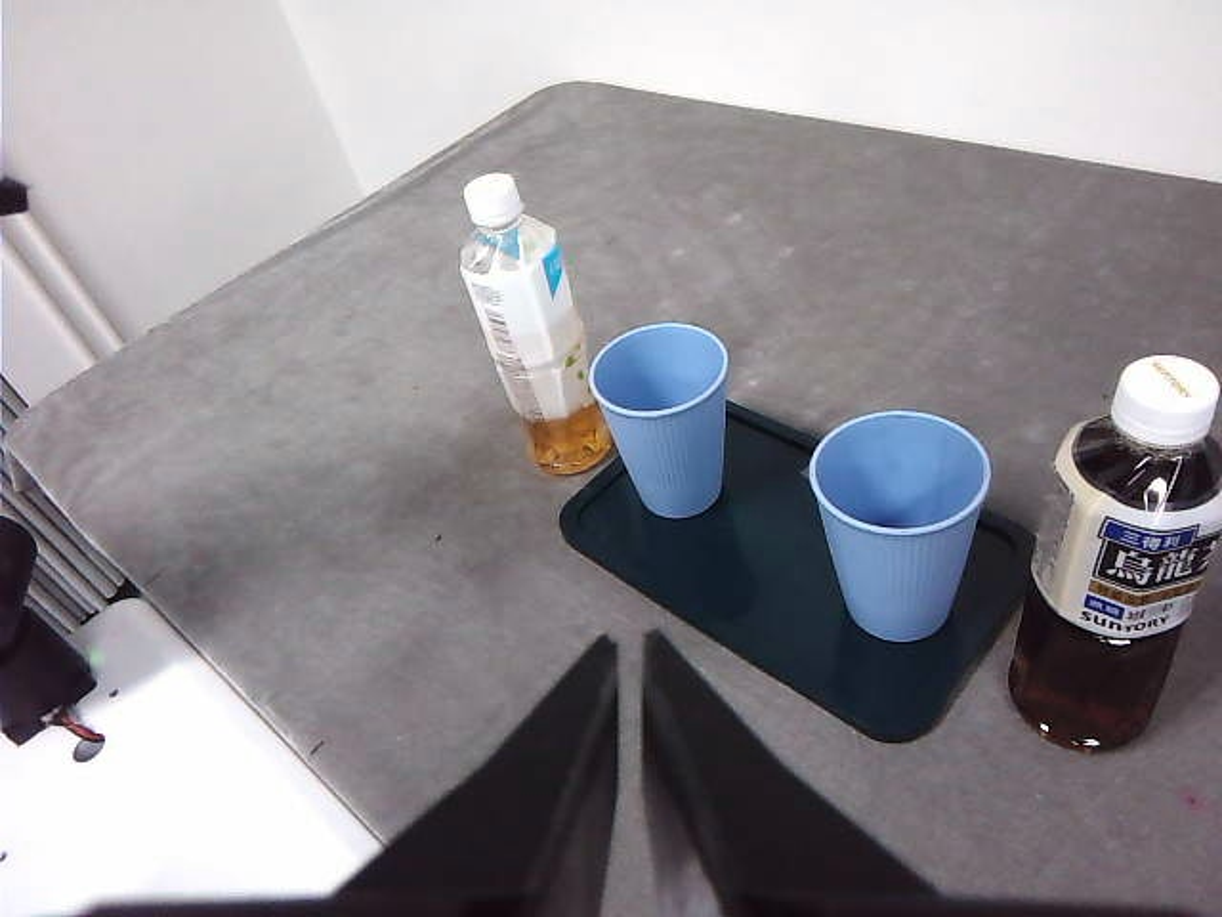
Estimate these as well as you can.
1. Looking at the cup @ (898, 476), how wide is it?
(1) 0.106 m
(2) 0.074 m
2
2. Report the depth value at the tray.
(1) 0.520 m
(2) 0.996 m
1
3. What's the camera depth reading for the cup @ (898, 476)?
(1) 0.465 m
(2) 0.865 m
1
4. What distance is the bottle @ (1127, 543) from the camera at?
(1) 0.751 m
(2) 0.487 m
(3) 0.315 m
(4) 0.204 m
3
